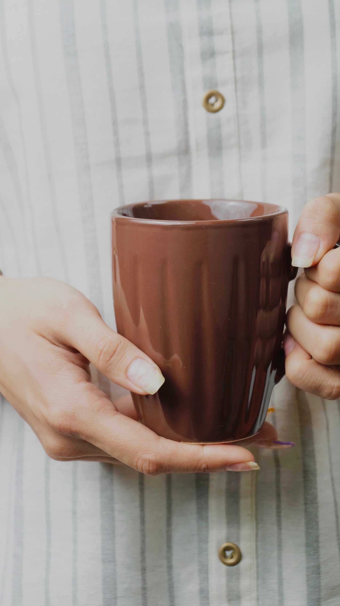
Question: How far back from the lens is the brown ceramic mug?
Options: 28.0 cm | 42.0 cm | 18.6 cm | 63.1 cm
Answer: 28.0 cm

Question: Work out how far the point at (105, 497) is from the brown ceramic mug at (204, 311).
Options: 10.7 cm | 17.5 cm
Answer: 17.5 cm

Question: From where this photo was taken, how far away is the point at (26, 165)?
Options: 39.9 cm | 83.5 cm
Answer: 39.9 cm

